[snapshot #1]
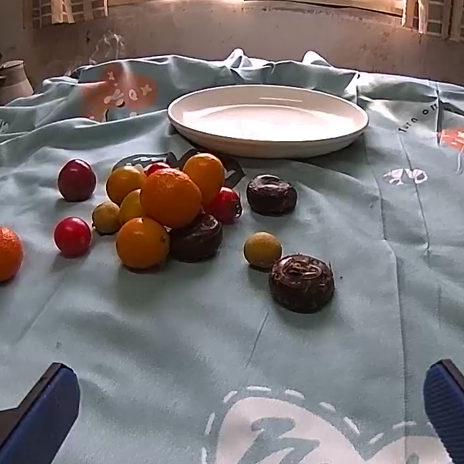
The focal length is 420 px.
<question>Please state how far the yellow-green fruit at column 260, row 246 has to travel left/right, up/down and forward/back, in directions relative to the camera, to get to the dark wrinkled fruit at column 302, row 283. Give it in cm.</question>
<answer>2.6 cm right, 2.3 cm down, 3.3 cm back</answer>
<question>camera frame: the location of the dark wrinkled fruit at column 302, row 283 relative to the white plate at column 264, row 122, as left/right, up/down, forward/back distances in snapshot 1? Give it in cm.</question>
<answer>1.6 cm right, 19.1 cm down, 27.8 cm back</answer>
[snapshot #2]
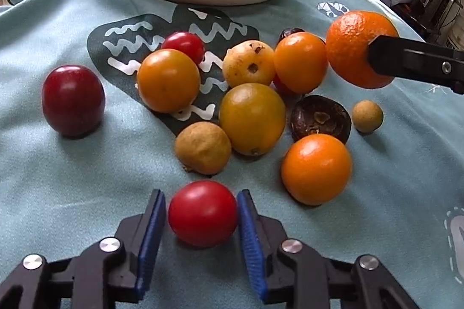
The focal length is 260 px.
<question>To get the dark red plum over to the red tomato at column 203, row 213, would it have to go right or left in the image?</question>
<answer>right</answer>
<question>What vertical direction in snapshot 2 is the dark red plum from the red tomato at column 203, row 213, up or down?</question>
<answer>up</answer>
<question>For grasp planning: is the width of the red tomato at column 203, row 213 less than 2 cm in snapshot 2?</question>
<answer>nope</answer>
